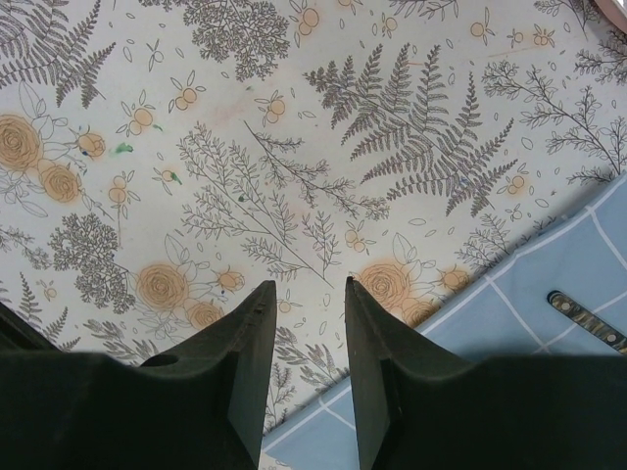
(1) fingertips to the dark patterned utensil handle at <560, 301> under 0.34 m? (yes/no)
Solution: Yes
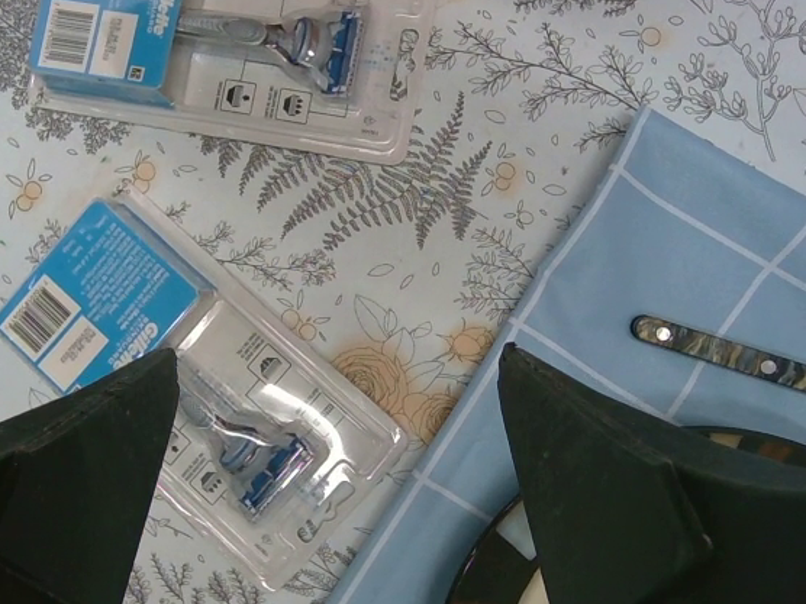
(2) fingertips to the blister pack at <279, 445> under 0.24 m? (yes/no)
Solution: Yes
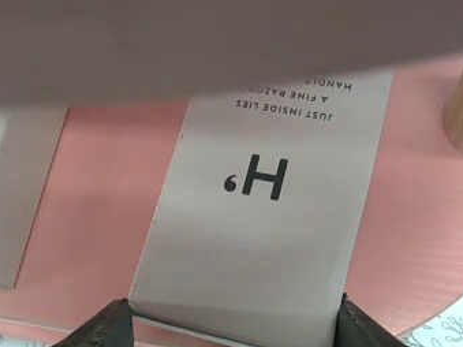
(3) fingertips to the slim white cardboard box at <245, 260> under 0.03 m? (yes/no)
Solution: Yes
